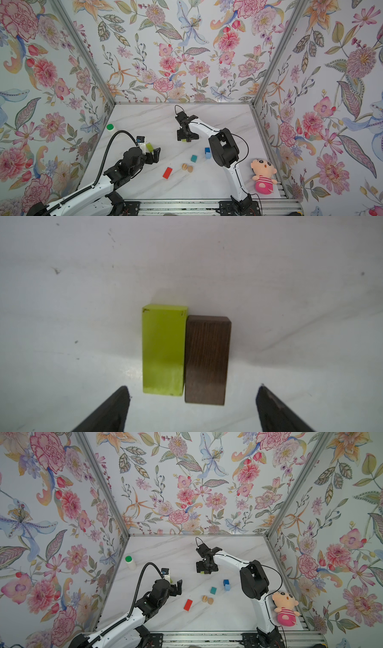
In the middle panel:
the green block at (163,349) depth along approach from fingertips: 17 mm
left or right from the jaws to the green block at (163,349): left
